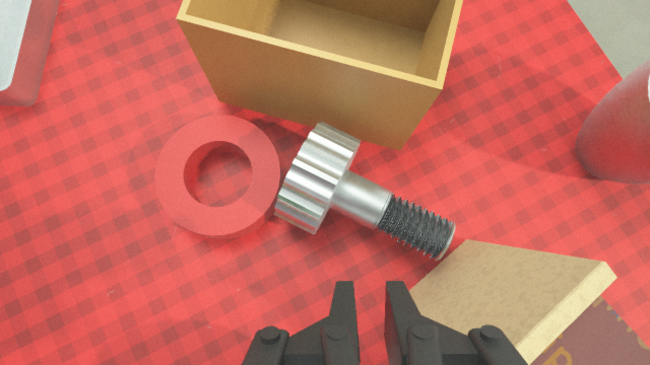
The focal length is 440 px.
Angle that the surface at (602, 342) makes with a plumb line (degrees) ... 90
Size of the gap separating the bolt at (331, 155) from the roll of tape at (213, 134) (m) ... 0.004
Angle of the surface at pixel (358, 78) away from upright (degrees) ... 0
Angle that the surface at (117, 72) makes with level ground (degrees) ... 0
